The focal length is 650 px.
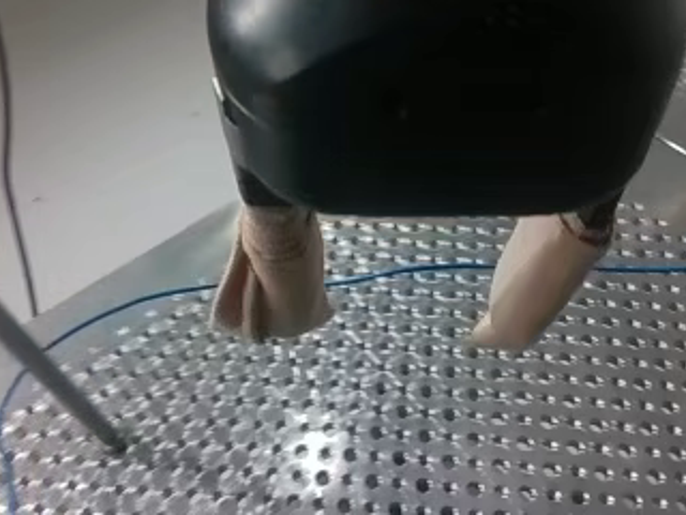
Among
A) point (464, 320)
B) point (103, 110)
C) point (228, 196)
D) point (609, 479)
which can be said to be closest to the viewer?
point (609, 479)

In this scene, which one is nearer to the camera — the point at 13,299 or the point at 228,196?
the point at 13,299

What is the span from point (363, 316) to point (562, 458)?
0.148 metres

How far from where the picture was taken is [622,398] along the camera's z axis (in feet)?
1.239

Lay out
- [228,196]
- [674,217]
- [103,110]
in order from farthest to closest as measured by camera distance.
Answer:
[103,110], [228,196], [674,217]

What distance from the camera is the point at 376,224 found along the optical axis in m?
0.471

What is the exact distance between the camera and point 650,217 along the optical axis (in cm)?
45.6

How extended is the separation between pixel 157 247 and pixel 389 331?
0.586 ft

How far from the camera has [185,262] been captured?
46.3 centimetres

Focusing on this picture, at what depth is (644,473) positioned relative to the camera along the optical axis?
13.79 inches

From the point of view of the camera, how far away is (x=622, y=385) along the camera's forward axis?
1.254 feet

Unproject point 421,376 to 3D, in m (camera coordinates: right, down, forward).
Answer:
(0.048, 0.073, 0.396)

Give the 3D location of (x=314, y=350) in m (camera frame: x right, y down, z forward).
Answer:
(-0.018, 0.059, 0.412)

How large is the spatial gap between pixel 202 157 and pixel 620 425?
360 mm

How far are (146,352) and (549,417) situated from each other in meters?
0.253

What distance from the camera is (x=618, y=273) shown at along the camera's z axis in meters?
0.430

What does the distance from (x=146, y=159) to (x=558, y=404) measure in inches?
14.17

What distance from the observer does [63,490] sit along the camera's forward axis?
0.373 m

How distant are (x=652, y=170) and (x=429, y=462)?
28.3cm

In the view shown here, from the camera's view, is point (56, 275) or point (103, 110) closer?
point (56, 275)

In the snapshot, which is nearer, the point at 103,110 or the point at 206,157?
the point at 206,157

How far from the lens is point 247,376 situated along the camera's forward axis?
407mm

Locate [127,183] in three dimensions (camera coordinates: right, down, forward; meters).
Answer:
(-0.166, -0.057, 0.515)
